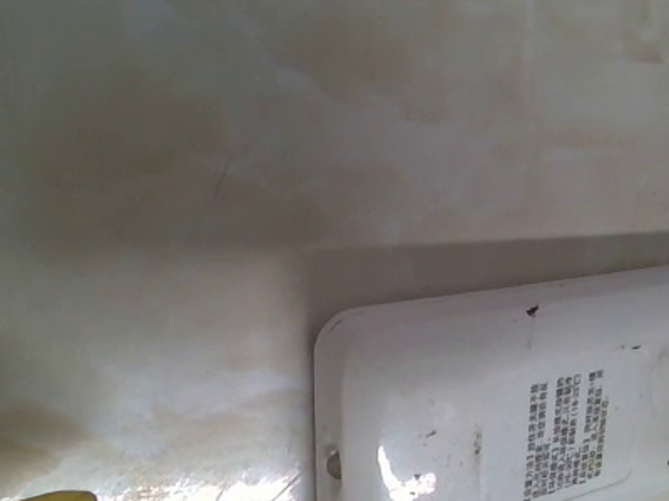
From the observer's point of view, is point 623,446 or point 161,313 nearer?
point 161,313

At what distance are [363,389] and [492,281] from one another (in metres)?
0.042

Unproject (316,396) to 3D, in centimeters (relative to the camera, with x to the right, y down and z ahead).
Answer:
(-0.3, 2.7, 12.2)

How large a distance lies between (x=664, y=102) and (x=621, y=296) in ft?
0.159

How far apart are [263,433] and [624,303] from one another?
0.248ft

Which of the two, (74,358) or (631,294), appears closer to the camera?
(74,358)

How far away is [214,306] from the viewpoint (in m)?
0.115

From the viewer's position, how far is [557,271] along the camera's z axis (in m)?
0.142

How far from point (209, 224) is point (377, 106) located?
36 mm

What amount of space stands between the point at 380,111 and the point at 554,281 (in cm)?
5.5

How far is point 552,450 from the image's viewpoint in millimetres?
127

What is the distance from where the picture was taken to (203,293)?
114 mm

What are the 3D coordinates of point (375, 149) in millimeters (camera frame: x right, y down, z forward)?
(8, -18, 121)

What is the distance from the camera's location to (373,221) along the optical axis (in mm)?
123

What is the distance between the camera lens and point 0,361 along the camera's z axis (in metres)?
0.104

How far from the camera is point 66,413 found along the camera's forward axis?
4.29 inches

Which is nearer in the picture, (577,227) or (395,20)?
(395,20)

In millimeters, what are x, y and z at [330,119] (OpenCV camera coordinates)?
(-1, -23, 117)

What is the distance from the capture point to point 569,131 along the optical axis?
0.136 metres

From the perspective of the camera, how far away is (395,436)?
0.369 feet
